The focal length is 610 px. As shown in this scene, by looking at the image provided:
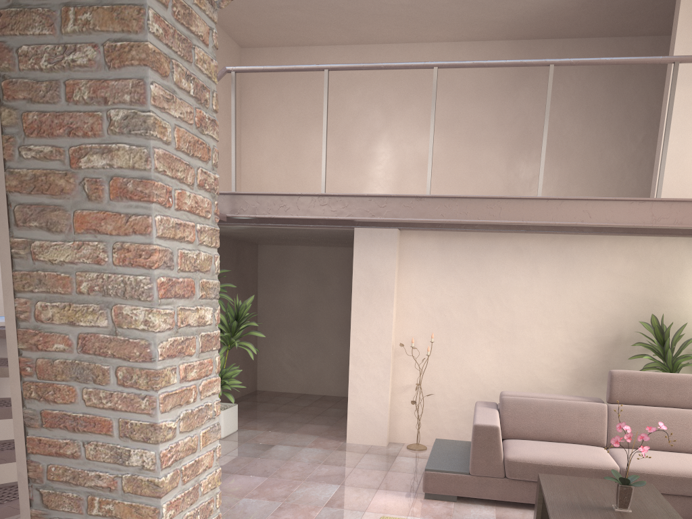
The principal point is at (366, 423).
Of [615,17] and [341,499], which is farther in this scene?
[615,17]

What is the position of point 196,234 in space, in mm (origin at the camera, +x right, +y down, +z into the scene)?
(-496, -548, 1782)

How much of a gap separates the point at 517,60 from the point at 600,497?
3320 millimetres

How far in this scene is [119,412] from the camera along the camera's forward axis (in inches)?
66.0

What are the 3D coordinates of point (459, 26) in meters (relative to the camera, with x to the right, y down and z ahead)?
(0.98, -4.22, 6.51)

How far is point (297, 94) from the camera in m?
7.37

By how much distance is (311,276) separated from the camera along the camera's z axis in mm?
8363

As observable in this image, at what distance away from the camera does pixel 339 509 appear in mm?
4178

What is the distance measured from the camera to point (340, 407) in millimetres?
7787

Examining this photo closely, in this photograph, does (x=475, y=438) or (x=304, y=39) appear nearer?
(x=475, y=438)

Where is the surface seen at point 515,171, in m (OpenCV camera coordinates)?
(1.71, -2.90, 7.07)

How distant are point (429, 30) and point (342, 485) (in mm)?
5204

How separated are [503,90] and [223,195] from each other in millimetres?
3725

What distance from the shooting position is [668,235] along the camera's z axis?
523 cm

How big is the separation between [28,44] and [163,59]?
1.10ft

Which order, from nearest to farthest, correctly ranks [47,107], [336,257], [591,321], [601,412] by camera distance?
1. [47,107]
2. [601,412]
3. [591,321]
4. [336,257]

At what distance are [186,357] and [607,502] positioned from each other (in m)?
2.61

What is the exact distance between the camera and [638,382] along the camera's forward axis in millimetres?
4684

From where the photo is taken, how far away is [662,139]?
17.1 feet

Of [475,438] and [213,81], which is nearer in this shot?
[213,81]

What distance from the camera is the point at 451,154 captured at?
23.5 feet

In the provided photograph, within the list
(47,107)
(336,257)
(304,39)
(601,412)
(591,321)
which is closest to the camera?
(47,107)

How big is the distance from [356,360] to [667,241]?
291cm
